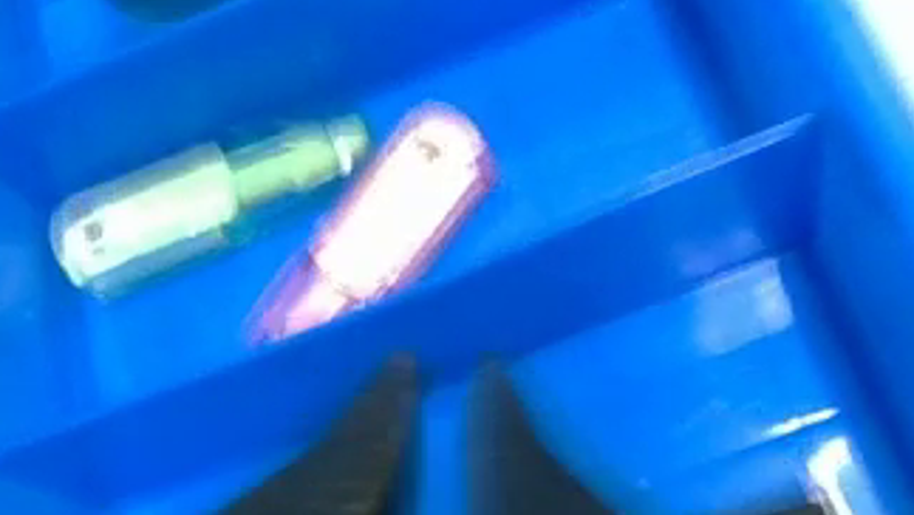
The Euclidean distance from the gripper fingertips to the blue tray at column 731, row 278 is 12.6 cm.
